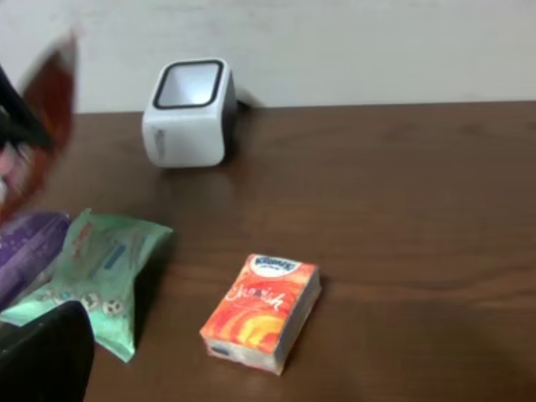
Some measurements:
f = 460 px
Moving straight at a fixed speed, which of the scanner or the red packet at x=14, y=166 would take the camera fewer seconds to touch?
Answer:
The red packet.
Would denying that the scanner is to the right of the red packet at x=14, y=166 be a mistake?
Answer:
Yes.
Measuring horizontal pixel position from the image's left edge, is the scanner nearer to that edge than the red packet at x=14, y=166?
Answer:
No.
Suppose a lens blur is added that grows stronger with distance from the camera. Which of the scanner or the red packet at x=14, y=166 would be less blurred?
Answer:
The red packet.
